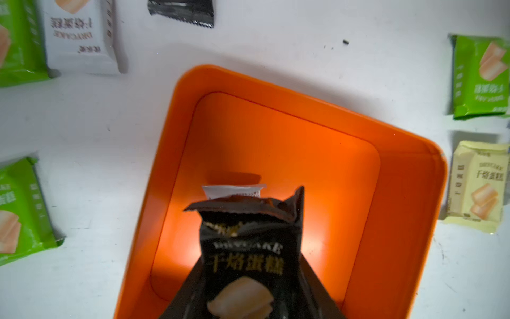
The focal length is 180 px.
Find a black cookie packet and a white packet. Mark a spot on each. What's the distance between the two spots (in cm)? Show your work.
Black cookie packet: at (194, 11), depth: about 15.0 cm
White packet: at (78, 21), depth: about 13.9 cm
Gap in the image plane: about 8.8 cm
Depth gap = 15.0 - 13.9 = 1.1 cm
Total distance = sqrt(gap in the image plane^2 + depth gap^2) = sqrt(8.8^2 + 1.1^2) = 8.9 cm
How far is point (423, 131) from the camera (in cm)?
17.7
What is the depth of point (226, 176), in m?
0.163
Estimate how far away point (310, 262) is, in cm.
17.3
